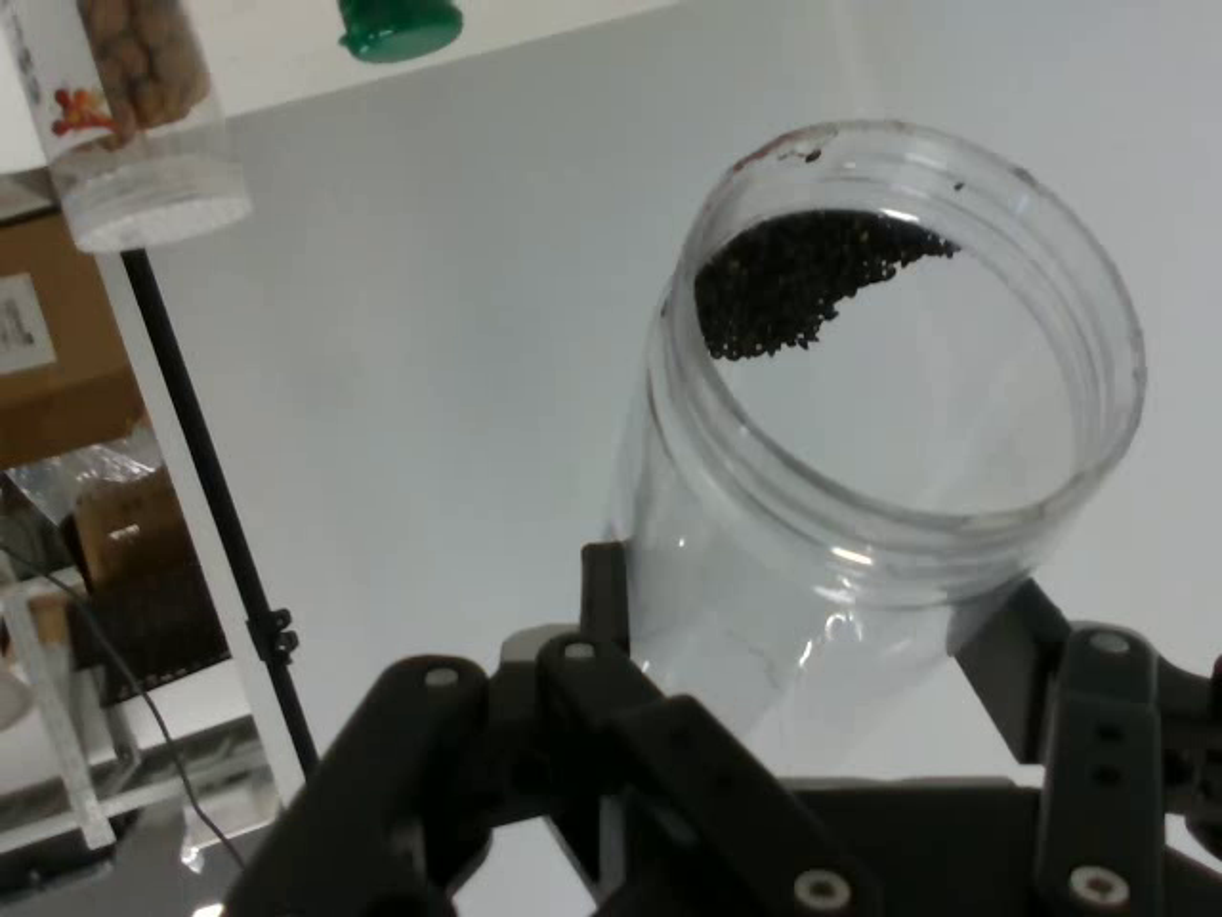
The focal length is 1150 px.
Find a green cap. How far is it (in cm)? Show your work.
Location: (388, 29)
Endpoints: (346, 31), (461, 31)
Size in pixels = 461 - 346 = 115 px
Real size ≈ 3.5 cm
Depth = focal length × real size / size in pixels = 1150 × 3.5 / 115 = 35.0 cm
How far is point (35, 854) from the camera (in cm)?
330.6
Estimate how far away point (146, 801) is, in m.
3.359
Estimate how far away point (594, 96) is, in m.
1.008
